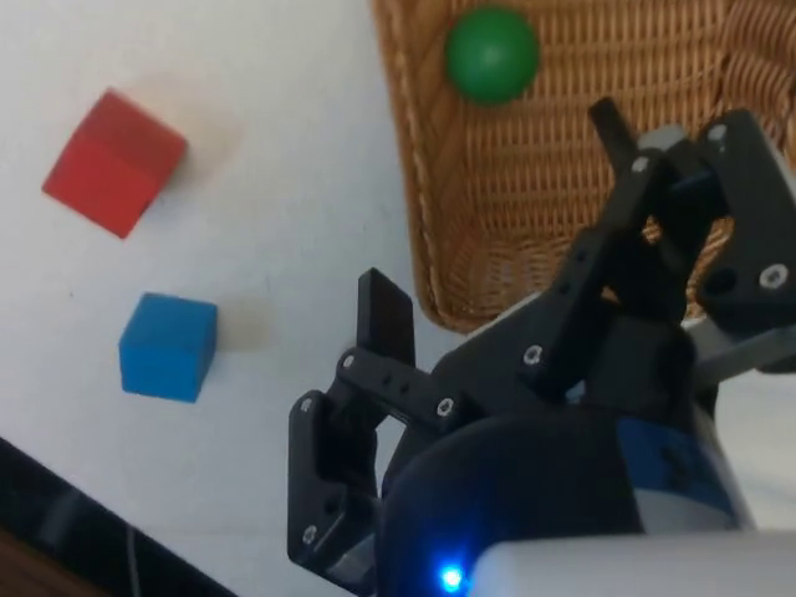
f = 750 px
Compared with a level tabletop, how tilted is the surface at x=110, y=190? about 0°
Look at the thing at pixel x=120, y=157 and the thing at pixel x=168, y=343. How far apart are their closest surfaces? about 85 mm
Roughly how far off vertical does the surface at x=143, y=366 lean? about 90°
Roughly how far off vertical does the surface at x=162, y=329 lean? about 1°
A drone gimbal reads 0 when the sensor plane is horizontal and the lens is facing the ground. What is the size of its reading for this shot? about 41°
